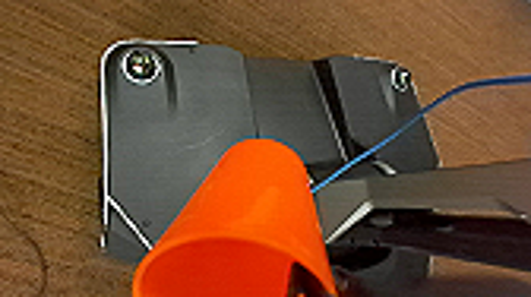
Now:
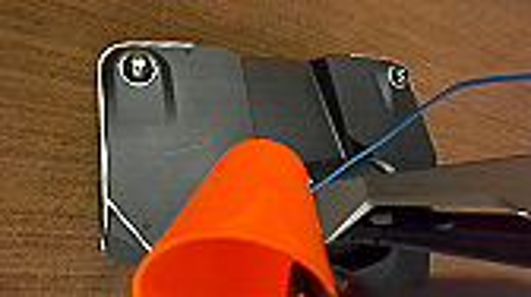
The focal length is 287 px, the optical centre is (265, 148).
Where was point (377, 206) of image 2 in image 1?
on the gripper
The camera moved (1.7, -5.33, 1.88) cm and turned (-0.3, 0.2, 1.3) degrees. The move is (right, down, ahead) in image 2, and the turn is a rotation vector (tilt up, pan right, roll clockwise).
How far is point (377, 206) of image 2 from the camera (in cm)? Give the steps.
Same point in image 1: it moves with the camera, so can't triangulate
Depth ≈ 29.5 cm
